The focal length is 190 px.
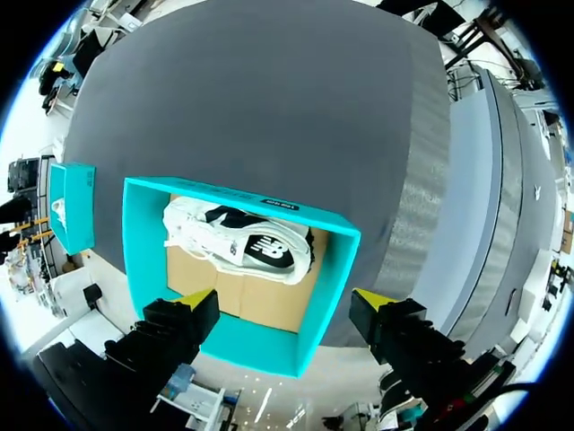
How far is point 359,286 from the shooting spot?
36.8 centimetres

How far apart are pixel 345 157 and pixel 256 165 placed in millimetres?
169

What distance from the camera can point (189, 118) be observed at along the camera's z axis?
13.30 inches

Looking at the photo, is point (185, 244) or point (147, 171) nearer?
point (185, 244)

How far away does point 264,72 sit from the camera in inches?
12.11

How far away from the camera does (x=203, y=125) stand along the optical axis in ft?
1.111

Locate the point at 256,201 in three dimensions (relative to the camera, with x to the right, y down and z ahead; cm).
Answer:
(-4.0, -2.4, 25.0)

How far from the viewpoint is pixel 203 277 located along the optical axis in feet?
1.291

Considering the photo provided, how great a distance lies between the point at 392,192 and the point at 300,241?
214 mm

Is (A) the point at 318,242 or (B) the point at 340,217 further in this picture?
(A) the point at 318,242

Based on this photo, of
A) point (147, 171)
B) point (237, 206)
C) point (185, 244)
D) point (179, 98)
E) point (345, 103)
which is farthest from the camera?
point (147, 171)

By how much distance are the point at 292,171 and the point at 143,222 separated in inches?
12.24

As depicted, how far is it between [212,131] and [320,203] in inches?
10.38

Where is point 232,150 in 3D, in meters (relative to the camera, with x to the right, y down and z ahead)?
(-0.103, -0.135, 0.343)

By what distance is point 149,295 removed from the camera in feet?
1.088

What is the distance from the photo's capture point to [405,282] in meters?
0.360

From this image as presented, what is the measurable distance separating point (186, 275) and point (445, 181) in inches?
25.50

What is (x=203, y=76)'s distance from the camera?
0.317m

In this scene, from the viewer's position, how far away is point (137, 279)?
0.291m

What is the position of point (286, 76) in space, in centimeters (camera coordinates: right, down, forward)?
(0.2, -29.1, 30.6)

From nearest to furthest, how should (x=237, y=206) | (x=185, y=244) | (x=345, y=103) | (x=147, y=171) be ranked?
1. (x=237, y=206)
2. (x=185, y=244)
3. (x=345, y=103)
4. (x=147, y=171)

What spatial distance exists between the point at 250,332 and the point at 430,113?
2.117 ft
